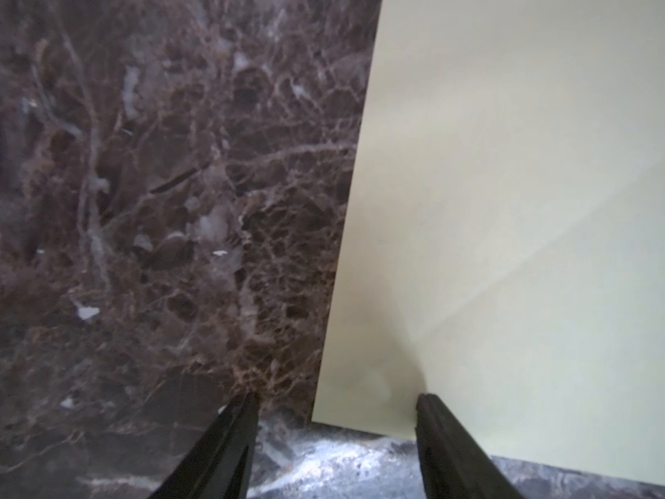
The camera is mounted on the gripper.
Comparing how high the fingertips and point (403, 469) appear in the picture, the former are higher.
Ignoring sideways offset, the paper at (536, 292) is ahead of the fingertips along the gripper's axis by 18 millimeters.
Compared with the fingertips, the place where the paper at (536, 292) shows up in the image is higher.
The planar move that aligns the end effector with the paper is 70 millimeters right and 32 millimeters up.
